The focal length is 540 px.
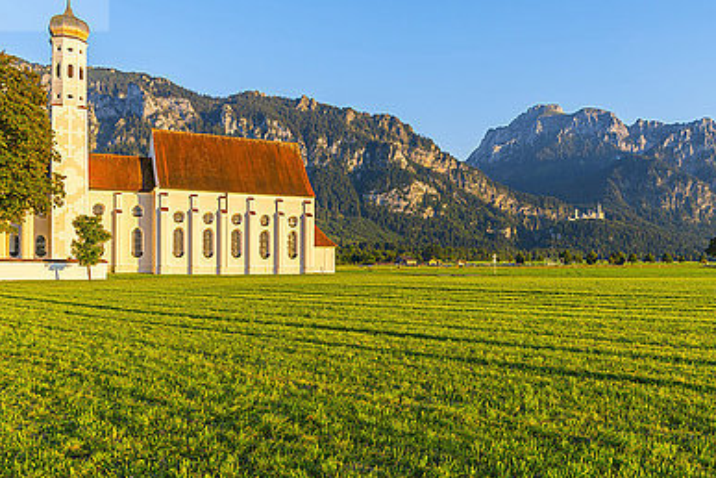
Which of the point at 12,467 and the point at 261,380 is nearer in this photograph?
the point at 12,467

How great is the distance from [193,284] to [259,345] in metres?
28.5

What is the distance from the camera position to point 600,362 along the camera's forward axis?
30.8 ft

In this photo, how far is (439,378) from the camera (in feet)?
26.9

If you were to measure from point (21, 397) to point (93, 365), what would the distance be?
2.07 metres

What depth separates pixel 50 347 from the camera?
36.8ft

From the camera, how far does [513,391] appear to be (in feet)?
24.2

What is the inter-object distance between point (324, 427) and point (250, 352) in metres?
4.99

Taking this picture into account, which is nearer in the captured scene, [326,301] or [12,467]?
[12,467]

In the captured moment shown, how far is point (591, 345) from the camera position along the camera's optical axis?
11.2 metres

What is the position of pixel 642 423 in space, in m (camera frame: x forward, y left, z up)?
(5.87, -3.21, -2.08)

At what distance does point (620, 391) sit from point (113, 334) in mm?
11023

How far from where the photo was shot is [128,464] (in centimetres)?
493

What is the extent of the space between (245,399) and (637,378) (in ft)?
19.3

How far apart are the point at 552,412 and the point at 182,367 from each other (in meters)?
5.96

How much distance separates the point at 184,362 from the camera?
963 centimetres

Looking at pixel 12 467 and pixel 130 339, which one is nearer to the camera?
pixel 12 467

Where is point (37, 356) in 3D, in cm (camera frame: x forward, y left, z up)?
(1019, 584, -218)

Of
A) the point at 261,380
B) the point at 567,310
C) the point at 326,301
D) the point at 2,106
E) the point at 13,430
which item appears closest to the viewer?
the point at 13,430

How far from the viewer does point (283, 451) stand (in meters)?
5.16

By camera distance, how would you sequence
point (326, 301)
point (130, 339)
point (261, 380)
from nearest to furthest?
point (261, 380), point (130, 339), point (326, 301)

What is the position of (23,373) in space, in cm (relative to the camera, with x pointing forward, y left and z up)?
(873, 524, -213)

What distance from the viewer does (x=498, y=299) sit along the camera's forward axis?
2442 centimetres
